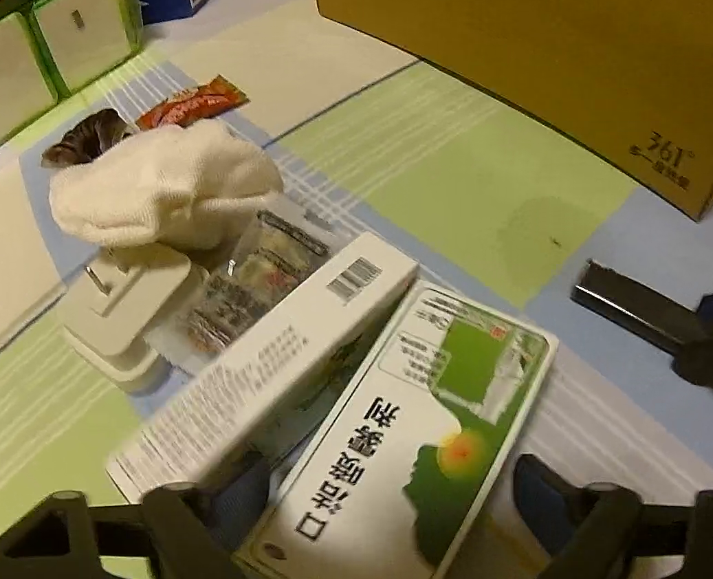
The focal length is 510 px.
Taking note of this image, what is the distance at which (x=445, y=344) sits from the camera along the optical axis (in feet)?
0.54

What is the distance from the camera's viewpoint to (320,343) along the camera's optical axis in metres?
0.16

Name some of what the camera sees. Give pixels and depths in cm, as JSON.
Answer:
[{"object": "tablecloth", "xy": [463, 156], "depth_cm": 27.1}, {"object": "red sachet", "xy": [195, 101], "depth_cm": 30.7}, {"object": "white cloth", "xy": [168, 190], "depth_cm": 19.5}, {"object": "charger", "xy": [126, 314], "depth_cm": 19.8}, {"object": "green box", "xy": [415, 445], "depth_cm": 14.7}, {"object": "white box", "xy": [271, 369], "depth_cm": 16.1}]

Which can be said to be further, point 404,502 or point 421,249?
point 421,249

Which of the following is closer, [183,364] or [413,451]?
[413,451]

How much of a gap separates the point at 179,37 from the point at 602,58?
0.35 meters

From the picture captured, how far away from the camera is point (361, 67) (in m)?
0.34

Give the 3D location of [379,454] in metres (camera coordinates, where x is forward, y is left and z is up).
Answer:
(0.146, -0.006, -0.048)

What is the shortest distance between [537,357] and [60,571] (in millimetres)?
146

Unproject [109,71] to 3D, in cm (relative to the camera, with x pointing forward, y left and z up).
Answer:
(38.7, 21.9, 19.5)

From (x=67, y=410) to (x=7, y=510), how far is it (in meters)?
0.06

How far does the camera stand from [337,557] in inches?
5.10

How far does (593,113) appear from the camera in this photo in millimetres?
246

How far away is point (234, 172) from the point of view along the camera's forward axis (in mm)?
212

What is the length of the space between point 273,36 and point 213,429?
34.1cm

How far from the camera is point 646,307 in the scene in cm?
19.0

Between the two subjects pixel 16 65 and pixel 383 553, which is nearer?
pixel 383 553

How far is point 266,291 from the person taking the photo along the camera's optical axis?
199mm
